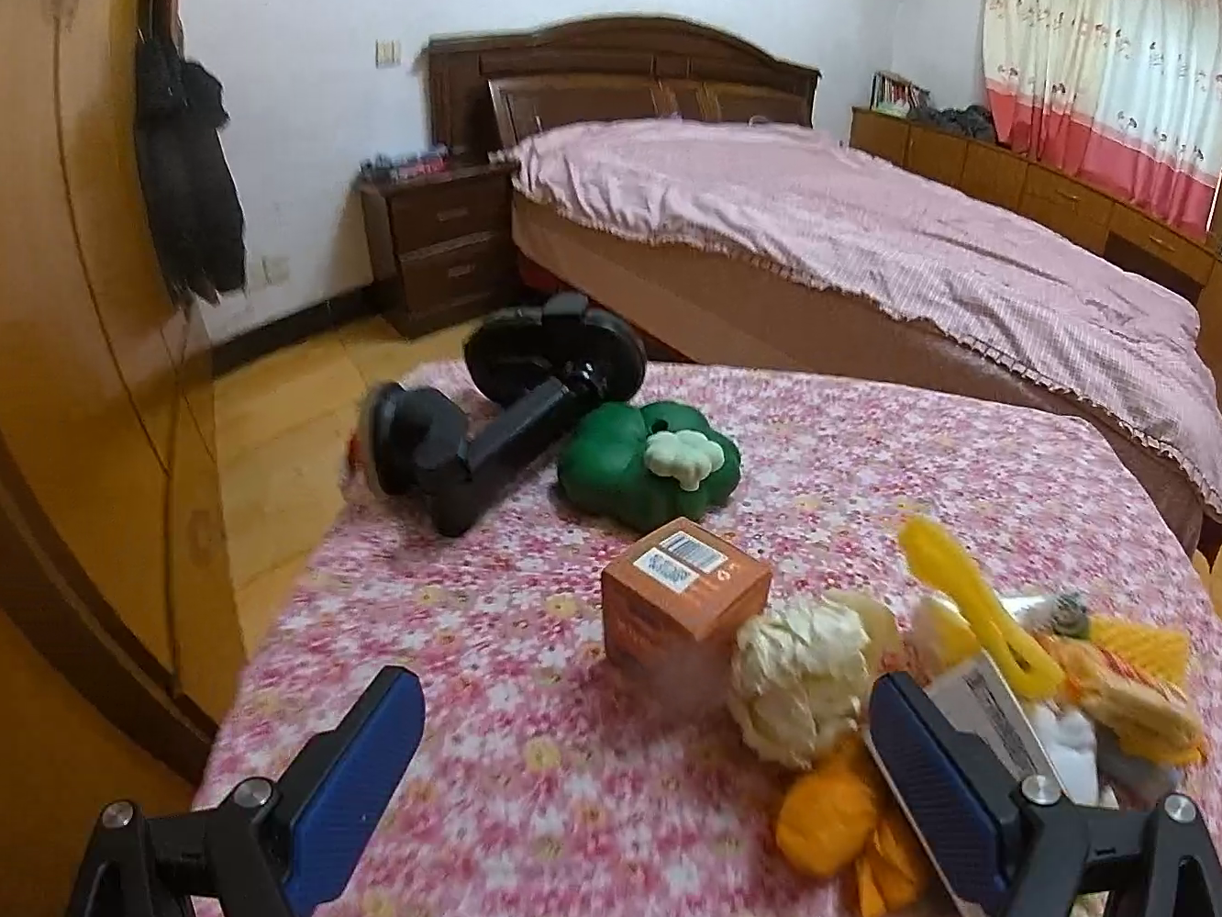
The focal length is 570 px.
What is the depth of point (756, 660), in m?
0.169
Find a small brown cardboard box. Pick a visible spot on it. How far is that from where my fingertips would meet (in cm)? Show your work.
Where the fingertips would meet: at (648, 662), depth ~ 13.1 cm
Small brown cardboard box: at (685, 606), depth ~ 17.7 cm
Ahead = object depth - fingertip depth = 17.7 - 13.1 = 4.6 cm
Right of the fingertips ~ 1.2 cm
Down from the fingertips ~ -0.6 cm
Straight-line distance = sqrt(ahead**2 + right**2 + down**2) = sqrt(4.6**2 + 1.2**2 + (-0.6)**2) = 4.8 cm
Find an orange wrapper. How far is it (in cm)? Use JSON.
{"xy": [832, 826], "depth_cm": 14.9}
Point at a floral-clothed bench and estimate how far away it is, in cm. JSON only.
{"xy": [566, 872], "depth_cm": 15.7}
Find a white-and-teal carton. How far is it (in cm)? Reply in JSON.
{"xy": [993, 725], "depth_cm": 14.1}
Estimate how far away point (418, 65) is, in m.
1.299
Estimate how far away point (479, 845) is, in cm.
16.1
